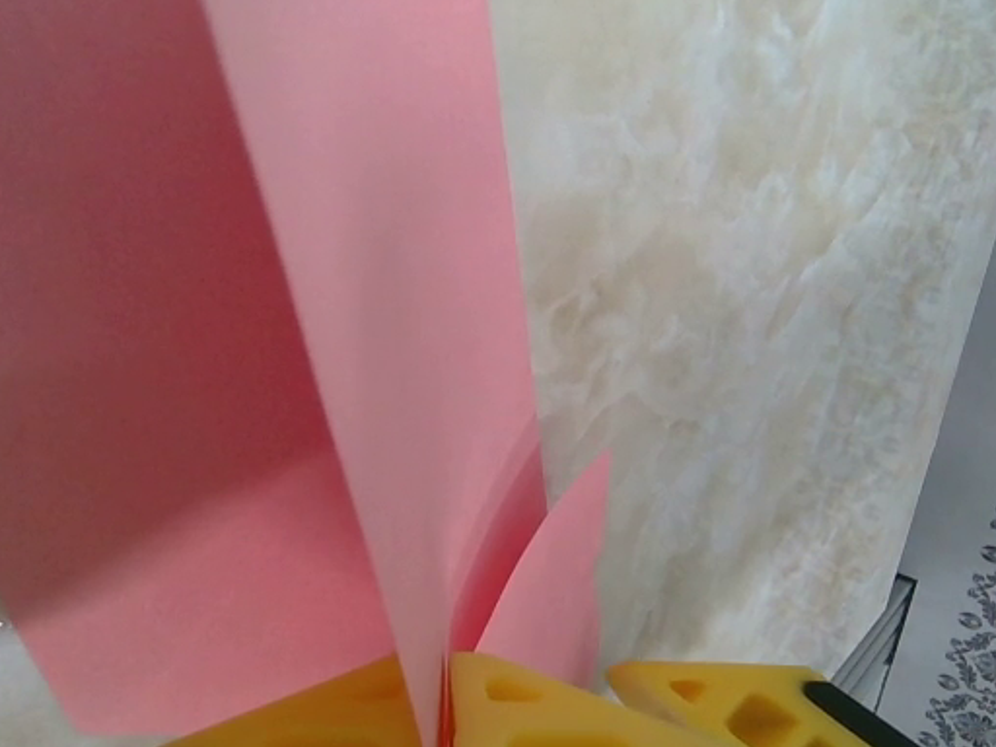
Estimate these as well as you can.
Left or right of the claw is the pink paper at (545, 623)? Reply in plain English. From what I can see, right.
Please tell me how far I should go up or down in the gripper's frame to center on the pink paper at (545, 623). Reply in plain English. The gripper should go 0.057 m down.
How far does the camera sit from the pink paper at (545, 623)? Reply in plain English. Around 0.187 m.
